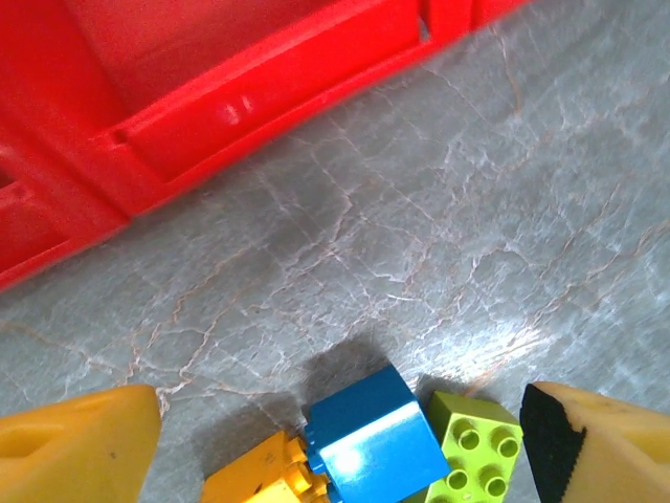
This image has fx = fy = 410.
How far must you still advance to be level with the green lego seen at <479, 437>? 39 millimetres
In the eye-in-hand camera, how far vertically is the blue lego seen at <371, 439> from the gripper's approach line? Down 45 millimetres
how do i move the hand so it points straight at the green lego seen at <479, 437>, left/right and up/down Right 54 millimetres, down 56 millimetres
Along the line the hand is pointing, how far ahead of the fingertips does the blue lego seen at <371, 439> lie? 28 millimetres
